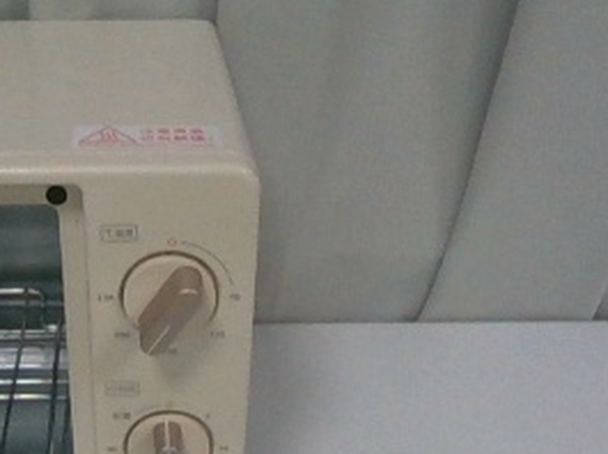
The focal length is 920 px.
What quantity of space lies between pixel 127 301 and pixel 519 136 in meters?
0.285

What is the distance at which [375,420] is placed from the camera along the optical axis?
53.2 centimetres

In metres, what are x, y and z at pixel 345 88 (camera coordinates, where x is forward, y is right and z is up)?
(0.528, 0.021, 0.077)

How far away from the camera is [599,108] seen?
0.538m

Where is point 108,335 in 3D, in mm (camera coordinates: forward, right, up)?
(343, -75, -42)

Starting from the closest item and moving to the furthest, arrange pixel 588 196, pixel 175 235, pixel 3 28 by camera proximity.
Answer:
pixel 175 235, pixel 3 28, pixel 588 196

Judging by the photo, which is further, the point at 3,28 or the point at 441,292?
the point at 441,292

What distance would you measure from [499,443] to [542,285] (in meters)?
0.128

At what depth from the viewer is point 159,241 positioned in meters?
0.329

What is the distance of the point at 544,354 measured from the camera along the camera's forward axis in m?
0.613

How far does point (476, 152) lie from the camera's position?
555mm

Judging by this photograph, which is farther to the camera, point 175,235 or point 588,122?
point 588,122

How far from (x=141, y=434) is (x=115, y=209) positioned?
103 mm

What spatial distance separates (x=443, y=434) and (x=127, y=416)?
0.747 feet

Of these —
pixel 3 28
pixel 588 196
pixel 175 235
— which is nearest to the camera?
pixel 175 235

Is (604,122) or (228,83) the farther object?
(604,122)

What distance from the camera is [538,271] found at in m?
0.609

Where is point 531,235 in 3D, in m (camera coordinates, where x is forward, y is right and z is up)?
(0.586, 0.134, -0.006)

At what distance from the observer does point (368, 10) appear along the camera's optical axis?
1.668ft

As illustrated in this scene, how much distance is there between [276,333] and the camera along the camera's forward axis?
59.9 centimetres

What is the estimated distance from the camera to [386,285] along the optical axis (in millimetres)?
606

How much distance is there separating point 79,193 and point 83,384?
0.084 metres

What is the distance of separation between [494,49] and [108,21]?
0.697 feet
